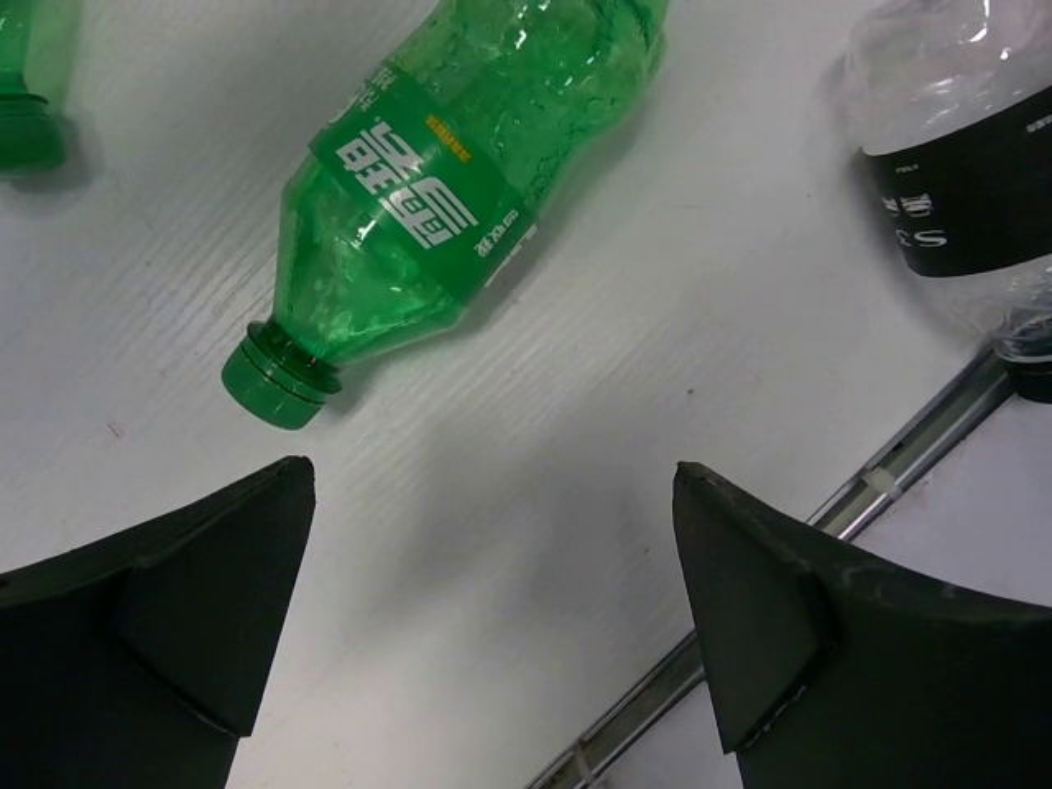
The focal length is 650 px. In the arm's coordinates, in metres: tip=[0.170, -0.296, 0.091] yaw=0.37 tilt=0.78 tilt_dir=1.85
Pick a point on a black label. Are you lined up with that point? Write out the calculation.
Black label: pixel (965, 196)
Spot straight below the gripper: (479, 425)
Gap right in the image ≈ 0.131 m
Gap up in the image ≈ 0.070 m
Image right, in the arm's axes = (cos(yaw), sin(yaw)) = (cos(0.37), sin(0.37)) = (0.932, 0.362)
Image up, in the arm's axes = (-sin(yaw), cos(yaw)) = (-0.362, 0.932)
Move = gap right × image right + gap up × image up = 0.131 × (0.932, 0.362) + 0.070 × (-0.362, 0.932) = (0.097, 0.113) m
Target = tip + move = (0.170, -0.296) + (0.097, 0.113) = (0.267, -0.183) m
Distance to move = √(0.097² + 0.113²) = 0.149 m
Lined up (within 0.02 m)? 0.149 ≥ 0.02, so no
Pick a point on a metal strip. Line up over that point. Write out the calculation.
Metal strip: pixel (980, 390)
Spot straight below the gripper: (479, 425)
Gap right in the image ≈ 0.183 m
Gap up in the image ≈ 0.012 m
Image right, in the arm's axes = (cos(yaw), sin(yaw)) = (cos(0.37), sin(0.37)) = (0.932, 0.362)
Image up, in the arm's axes = (-sin(yaw), cos(yaw)) = (-0.362, 0.932)
Move = gap right × image right + gap up × image up = 0.183 × (0.932, 0.362) + 0.012 × (-0.362, 0.932) = (0.166, 0.077) m
Target = tip + move = (0.170, -0.296) + (0.166, 0.077) = (0.336, -0.219) m
Distance to move = √(0.166² + 0.077²) = 0.183 m
Lined up to begin with (within 0.02 m)? 0.183 ≥ 0.02, so no
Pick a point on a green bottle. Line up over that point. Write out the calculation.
Green bottle: pixel (418, 193)
Spot straight below the gripper: (479, 425)
Gap right in the image ≈ -0.017 m
Gap up in the image ≈ 0.067 m
Image right, in the arm's axes = (cos(yaw), sin(yaw)) = (cos(0.37), sin(0.37)) = (0.932, 0.362)
Image up, in the arm's axes = (-sin(yaw), cos(yaw)) = (-0.362, 0.932)
Move = gap right × image right + gap up × image up = -0.017 × (0.932, 0.362) + 0.067 × (-0.362, 0.932) = (-0.040, 0.056) m
Target = tip + move = (0.170, -0.296) + (-0.040, 0.056) = (0.130, -0.240) m
Distance to move = √((-0.040)² + 0.056²) = 0.069 m
Lined up to begin with (within 0.02 m)? 0.069 ≥ 0.02, so no
